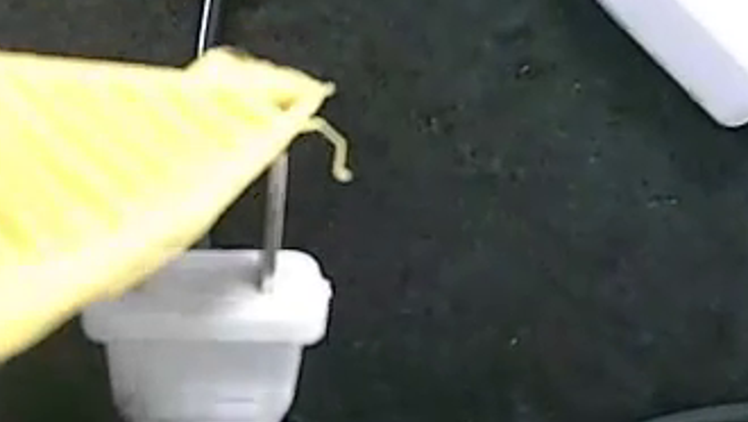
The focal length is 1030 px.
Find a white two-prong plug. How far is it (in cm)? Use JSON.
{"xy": [209, 352], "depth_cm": 11.3}
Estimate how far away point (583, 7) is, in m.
0.19
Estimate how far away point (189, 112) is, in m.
0.08
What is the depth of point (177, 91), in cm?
8.3
